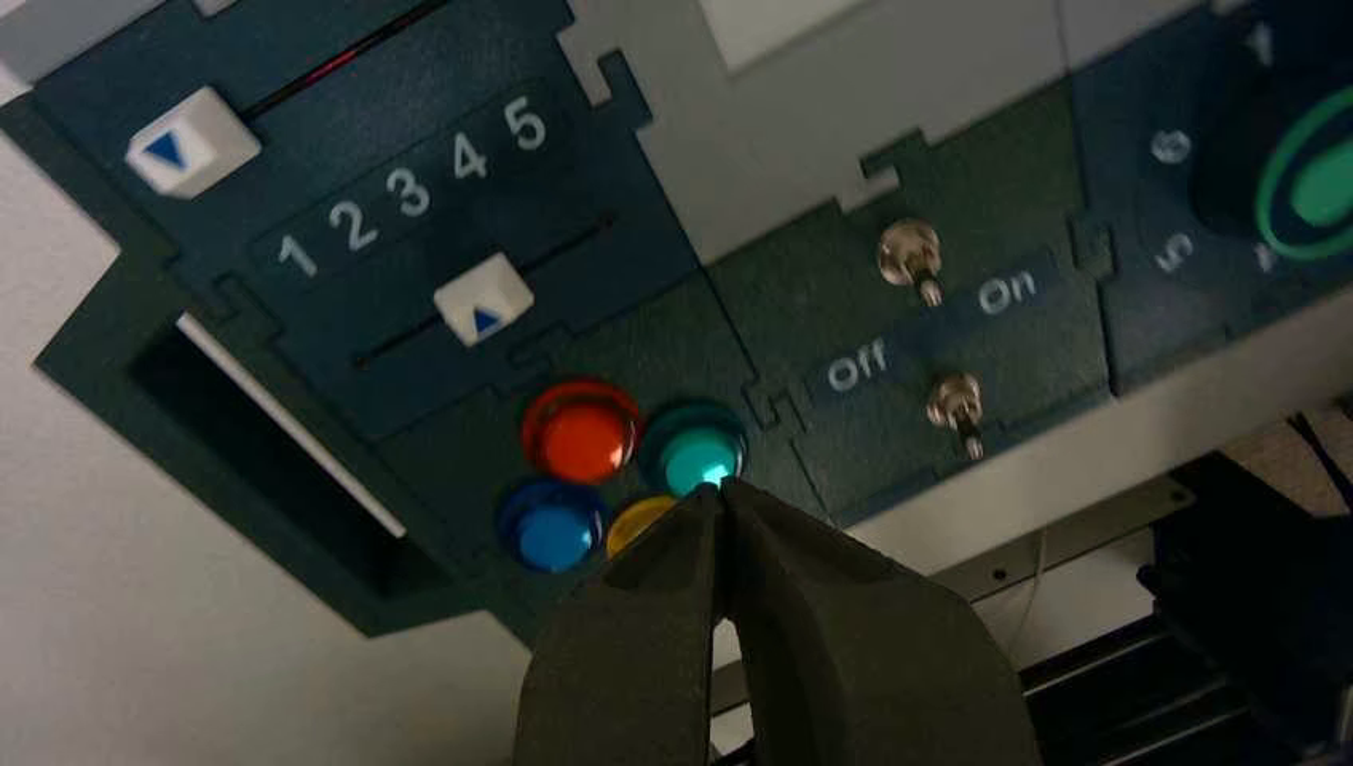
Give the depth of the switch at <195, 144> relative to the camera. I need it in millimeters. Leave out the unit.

129

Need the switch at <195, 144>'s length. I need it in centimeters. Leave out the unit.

2.0

